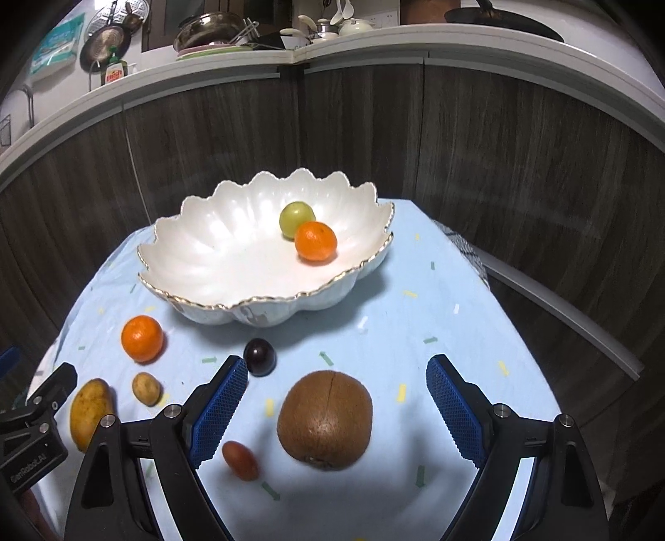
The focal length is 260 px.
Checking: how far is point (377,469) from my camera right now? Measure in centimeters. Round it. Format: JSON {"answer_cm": 13}
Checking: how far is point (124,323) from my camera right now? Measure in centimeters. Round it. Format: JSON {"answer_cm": 22}
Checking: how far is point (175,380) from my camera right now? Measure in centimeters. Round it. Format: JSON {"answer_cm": 18}
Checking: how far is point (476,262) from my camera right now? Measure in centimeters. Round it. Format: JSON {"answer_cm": 30}
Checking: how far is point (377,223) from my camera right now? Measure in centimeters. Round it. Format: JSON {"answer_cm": 27}
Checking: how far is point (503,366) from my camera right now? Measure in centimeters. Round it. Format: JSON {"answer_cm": 18}
